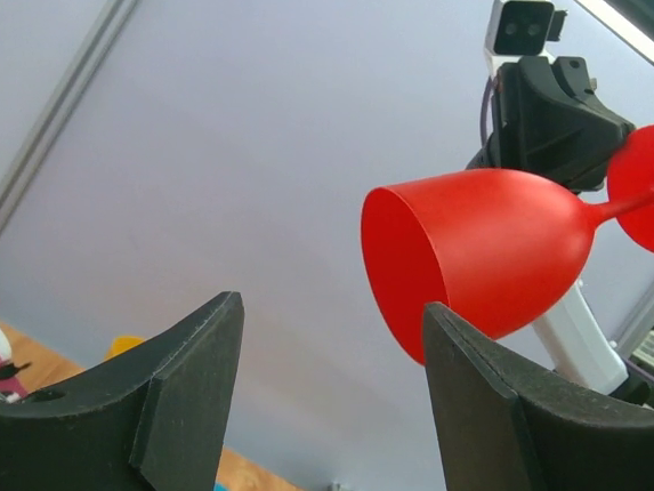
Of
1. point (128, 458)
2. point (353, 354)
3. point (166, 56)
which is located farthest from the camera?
point (353, 354)

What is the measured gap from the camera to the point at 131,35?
75.6cm

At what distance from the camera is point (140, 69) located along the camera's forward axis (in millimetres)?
766

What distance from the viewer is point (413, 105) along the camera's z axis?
80.3 centimetres

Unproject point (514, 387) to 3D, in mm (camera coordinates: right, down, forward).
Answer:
(31, 23, 80)

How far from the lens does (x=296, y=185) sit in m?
0.81

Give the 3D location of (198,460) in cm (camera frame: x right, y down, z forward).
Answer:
(-2.8, 4.6, 10.6)

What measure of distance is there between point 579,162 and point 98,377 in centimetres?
31.6

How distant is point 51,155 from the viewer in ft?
2.56

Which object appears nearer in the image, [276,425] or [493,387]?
[493,387]

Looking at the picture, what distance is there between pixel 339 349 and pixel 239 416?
0.708 feet

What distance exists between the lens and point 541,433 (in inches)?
2.50

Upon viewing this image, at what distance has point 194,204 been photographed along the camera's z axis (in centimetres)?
81.0

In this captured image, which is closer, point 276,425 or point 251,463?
point 251,463

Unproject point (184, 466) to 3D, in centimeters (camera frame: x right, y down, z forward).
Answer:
(-2.8, 4.3, 9.6)

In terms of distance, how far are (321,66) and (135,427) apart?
0.78m

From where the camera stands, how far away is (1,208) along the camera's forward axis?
2.537ft

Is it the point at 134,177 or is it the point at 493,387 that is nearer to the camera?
the point at 493,387

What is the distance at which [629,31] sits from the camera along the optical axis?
2625 millimetres

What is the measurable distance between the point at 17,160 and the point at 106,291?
0.804 ft

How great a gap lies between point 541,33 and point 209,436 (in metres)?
0.40

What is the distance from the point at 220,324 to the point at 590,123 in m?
0.28

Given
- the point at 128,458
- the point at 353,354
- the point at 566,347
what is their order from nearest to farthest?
the point at 128,458 → the point at 566,347 → the point at 353,354
